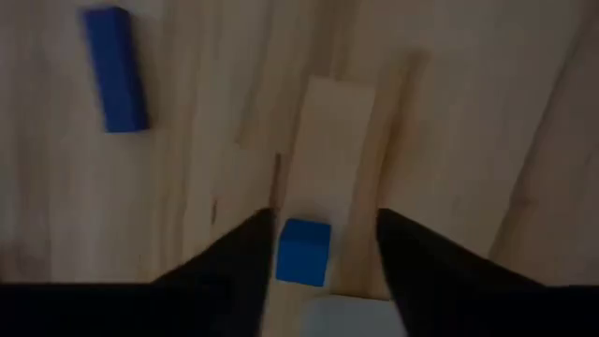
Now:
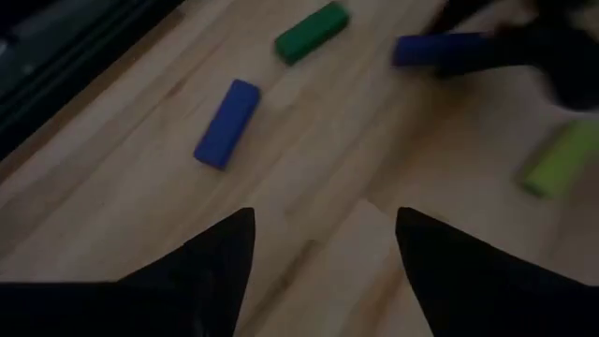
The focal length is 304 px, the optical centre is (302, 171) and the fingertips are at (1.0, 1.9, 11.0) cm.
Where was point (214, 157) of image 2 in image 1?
[128, 123]
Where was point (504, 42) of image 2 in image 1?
out of view
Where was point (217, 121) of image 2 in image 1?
[104, 78]
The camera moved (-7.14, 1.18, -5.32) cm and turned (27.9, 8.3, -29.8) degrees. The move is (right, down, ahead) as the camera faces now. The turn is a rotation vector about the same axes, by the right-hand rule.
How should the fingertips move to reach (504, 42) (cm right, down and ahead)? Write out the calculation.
In image 1: out of view, so can't triangulate
Depth by eye ≈ 22.2 cm
Right of the camera ≈ 15.0 cm
Down from the camera ≈ -9.6 cm
From the fingertips = (right, down, depth) - fingertips = (15.0, -9.6, 22.2) - (1.0, 1.9, 11.0) = (14.0, -11.5, 11.2) cm
Is that point where the fingertips would close? no
